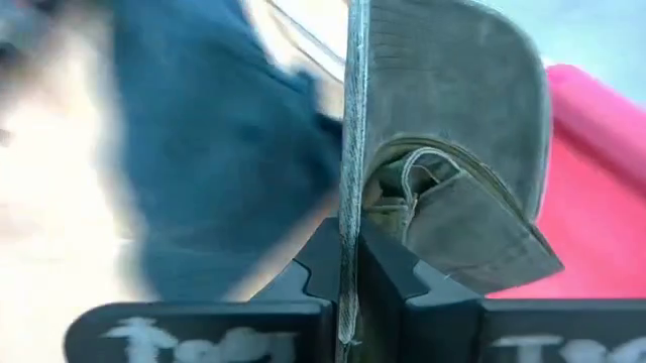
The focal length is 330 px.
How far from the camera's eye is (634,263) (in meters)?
0.227

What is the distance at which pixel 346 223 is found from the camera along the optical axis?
0.297 ft

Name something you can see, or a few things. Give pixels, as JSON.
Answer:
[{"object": "grey-olive cap", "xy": [443, 192]}]

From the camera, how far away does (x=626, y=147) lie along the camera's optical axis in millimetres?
227

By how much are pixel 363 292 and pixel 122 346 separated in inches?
2.46

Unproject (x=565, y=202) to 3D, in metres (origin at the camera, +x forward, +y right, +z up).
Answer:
(0.246, 0.185, -0.017)

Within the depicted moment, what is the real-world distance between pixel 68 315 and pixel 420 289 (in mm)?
319

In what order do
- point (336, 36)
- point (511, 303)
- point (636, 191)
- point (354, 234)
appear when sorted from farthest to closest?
point (336, 36), point (636, 191), point (354, 234), point (511, 303)

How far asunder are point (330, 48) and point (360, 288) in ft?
0.882

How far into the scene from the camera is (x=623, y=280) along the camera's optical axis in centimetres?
22.7

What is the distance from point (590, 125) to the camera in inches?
9.32

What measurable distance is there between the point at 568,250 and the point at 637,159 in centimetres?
7.6

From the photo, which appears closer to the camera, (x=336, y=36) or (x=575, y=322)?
(x=575, y=322)

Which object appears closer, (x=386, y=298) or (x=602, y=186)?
(x=386, y=298)

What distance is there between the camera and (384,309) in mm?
71

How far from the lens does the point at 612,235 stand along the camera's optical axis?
23.5 centimetres

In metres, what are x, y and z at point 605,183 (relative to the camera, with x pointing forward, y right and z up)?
(0.241, 0.211, -0.002)

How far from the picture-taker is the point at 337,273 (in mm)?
69
